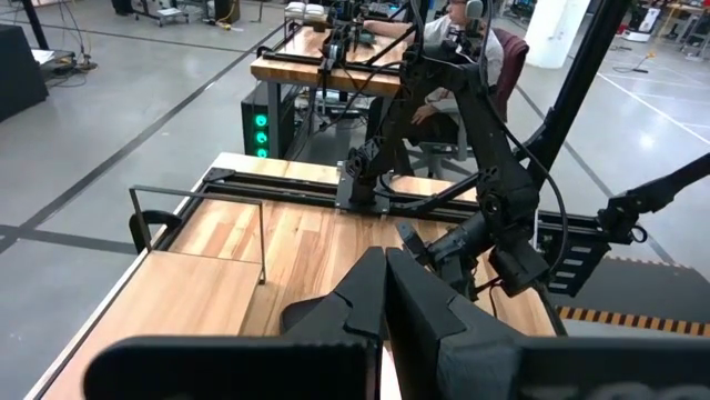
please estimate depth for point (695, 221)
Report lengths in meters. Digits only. 2.723
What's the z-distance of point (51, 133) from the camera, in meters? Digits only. 2.576
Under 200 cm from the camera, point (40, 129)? no
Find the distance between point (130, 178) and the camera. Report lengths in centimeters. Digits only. 225.9
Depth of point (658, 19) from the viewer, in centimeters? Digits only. 557.9
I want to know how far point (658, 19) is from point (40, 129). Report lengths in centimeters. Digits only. 798.9
